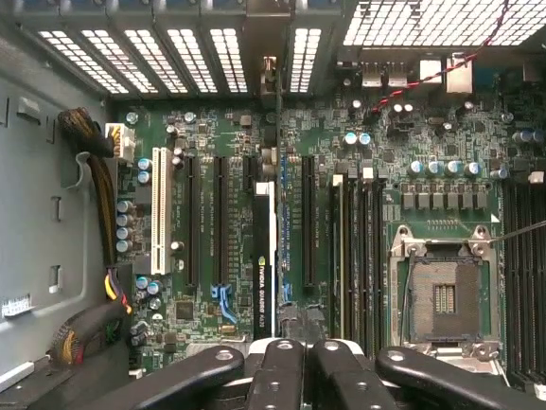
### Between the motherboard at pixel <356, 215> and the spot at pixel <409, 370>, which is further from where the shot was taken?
The motherboard at pixel <356, 215>

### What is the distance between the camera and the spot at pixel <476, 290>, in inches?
10.1 in

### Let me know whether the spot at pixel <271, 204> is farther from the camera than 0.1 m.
Yes

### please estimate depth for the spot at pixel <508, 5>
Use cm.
17.4 cm

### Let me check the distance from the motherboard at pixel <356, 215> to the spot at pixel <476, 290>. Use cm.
10.0 cm

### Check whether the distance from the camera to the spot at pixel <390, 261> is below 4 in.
No

